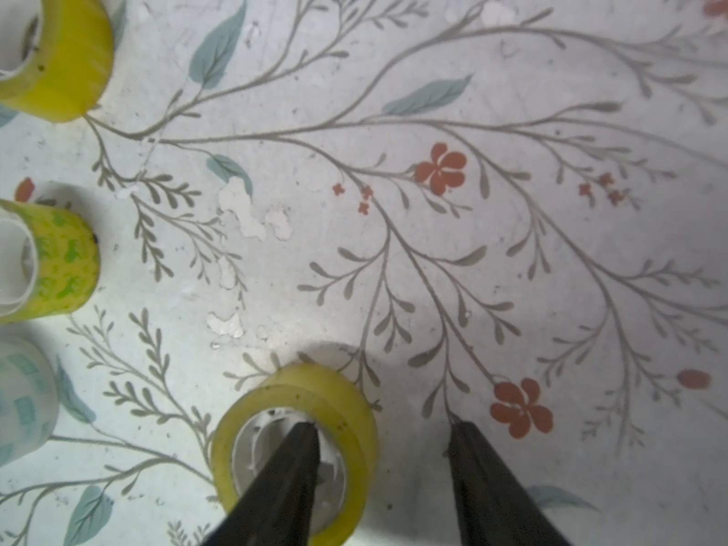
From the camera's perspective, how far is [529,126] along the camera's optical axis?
0.295ft

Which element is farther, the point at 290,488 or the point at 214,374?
the point at 214,374

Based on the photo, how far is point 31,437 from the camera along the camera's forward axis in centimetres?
12.6

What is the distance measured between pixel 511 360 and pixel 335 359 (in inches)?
2.25

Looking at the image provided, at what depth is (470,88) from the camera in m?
0.093

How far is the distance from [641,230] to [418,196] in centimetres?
6.6

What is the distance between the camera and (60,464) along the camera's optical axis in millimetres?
132

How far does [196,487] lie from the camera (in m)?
0.119

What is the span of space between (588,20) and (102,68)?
0.166m

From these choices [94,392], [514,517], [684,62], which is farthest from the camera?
[94,392]

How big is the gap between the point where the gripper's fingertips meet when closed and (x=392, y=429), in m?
0.008

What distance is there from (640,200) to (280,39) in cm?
12.5

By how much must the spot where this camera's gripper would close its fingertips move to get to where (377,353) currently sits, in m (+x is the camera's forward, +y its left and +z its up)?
(0.007, 0.002, 0.024)

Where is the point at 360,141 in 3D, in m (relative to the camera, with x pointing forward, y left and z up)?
(0.101, 0.001, 0.041)

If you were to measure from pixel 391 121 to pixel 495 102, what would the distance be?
0.033 m

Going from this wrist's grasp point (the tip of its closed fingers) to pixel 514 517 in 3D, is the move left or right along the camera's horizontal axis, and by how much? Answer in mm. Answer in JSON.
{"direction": "right", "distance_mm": 24}

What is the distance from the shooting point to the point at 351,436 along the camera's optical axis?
0.087m

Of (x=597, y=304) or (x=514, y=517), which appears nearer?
(x=514, y=517)

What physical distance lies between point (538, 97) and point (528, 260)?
0.046m

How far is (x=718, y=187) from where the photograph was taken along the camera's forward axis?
0.261 ft

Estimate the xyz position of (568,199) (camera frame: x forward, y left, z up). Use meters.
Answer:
(0.088, -0.062, 0.021)

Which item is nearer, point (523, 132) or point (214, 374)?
point (523, 132)

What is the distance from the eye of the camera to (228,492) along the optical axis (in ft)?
0.317

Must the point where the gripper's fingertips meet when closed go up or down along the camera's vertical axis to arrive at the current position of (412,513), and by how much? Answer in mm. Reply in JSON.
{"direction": "down", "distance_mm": 26}

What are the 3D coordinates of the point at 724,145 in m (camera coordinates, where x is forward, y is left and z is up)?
(0.079, -0.101, 0.033)

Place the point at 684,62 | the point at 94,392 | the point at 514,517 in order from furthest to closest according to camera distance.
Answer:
1. the point at 94,392
2. the point at 684,62
3. the point at 514,517

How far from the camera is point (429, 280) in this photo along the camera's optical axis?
9.8 centimetres
